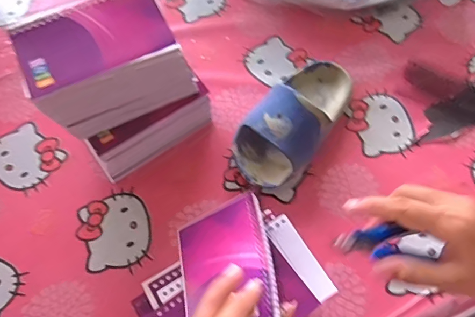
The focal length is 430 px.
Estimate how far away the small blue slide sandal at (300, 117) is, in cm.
47.3
